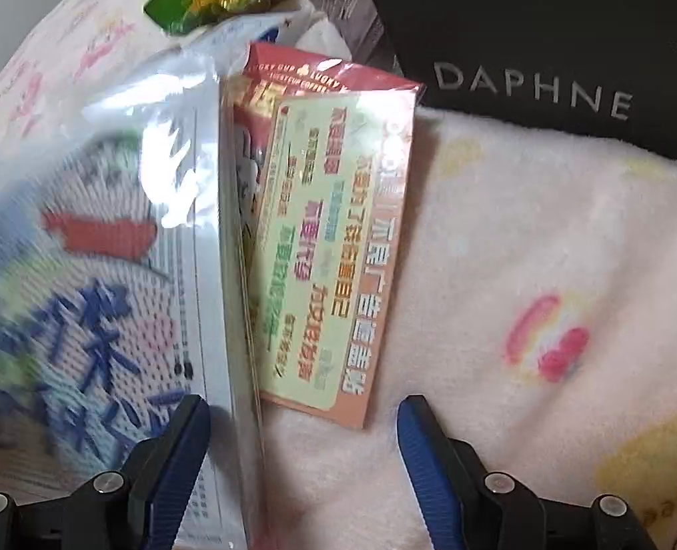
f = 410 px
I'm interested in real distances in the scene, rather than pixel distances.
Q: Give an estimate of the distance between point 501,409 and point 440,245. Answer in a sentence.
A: From point 501,409 to point 440,245 it is 5.0 cm.
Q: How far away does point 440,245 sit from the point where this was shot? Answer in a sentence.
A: Point 440,245 appears at a camera distance of 11.9 cm.
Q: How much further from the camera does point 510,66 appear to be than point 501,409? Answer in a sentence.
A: Taking point 501,409 as the reference, point 510,66 is farther away by 2.0 cm.
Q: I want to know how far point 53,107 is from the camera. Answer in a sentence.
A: The camera sees point 53,107 at a depth of 30.5 cm.
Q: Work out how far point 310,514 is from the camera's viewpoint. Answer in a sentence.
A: Point 310,514 has a depth from the camera of 10.6 cm.
